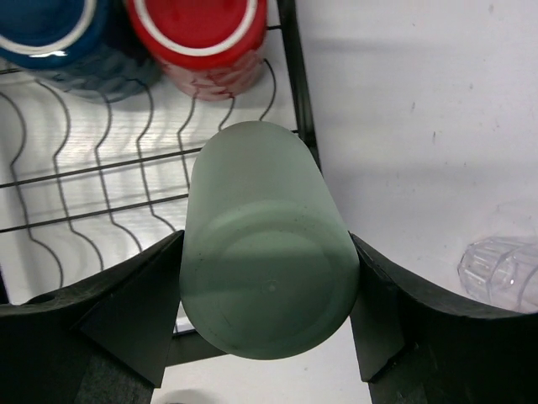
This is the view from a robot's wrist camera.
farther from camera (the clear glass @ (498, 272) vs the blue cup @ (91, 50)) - The clear glass.
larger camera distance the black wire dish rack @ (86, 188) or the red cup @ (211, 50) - The black wire dish rack.
